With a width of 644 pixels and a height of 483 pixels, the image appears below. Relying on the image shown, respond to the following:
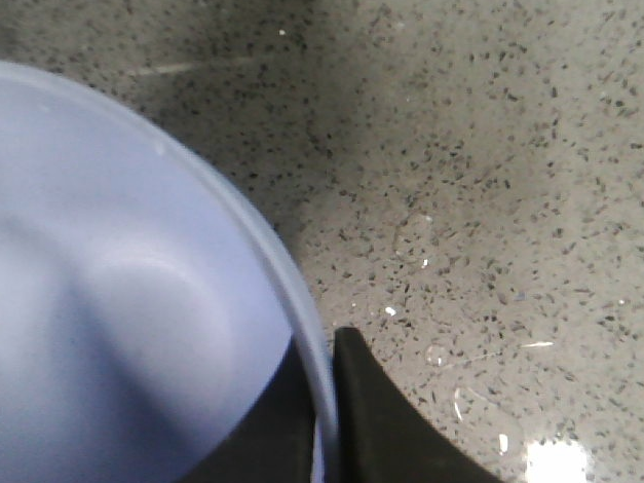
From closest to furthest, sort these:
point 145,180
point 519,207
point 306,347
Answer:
point 306,347, point 145,180, point 519,207

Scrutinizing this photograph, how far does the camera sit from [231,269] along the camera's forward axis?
0.457ft

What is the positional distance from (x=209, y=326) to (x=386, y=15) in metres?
0.12

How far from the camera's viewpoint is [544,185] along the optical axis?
167 millimetres

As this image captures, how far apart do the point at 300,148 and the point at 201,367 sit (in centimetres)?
8.1

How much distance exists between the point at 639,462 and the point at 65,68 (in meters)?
0.25

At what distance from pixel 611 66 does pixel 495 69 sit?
0.04m

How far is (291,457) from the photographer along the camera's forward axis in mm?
68

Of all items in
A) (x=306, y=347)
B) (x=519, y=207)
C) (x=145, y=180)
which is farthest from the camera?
(x=519, y=207)

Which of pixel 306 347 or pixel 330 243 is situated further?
pixel 330 243

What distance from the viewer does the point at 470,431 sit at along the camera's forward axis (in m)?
0.17

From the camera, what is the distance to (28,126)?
4.71 inches

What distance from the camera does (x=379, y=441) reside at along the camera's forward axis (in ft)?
0.23

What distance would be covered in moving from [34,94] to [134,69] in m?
0.09

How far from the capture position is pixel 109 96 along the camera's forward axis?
7.53 inches

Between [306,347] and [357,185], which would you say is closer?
[306,347]

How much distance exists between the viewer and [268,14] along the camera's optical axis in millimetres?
182

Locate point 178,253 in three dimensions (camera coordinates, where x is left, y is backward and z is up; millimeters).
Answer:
(41, -143, -3)

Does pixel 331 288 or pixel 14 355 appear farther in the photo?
pixel 331 288

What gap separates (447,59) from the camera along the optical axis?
0.17 meters

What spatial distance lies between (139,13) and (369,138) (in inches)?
3.91

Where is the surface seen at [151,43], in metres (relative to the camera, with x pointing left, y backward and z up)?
(0.064, -0.189, 0.074)

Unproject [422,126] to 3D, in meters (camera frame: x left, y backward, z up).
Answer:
(-0.035, -0.173, 0.040)
